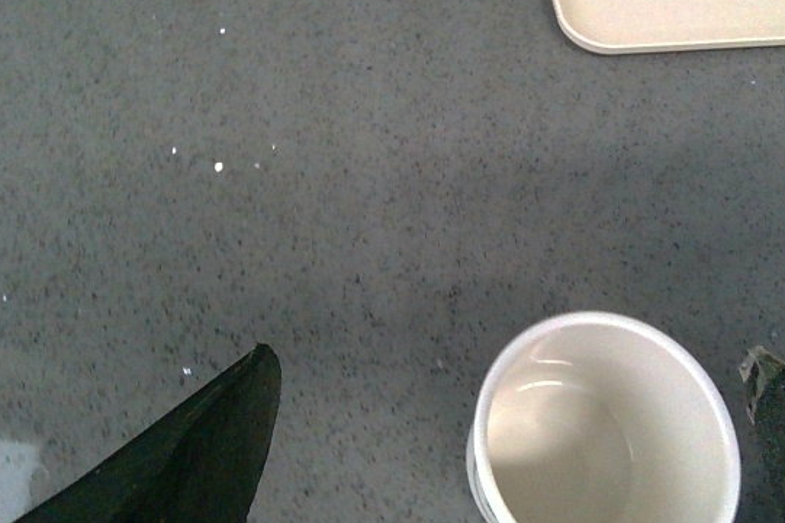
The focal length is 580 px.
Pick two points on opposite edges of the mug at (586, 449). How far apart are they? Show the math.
True size ≈ 9.1 cm
Edge pixels: (467, 449), (737, 449)
Size in the image = 737 - 467 = 270 px
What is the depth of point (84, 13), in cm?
36.9
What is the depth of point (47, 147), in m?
0.321
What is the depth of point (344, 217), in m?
0.315
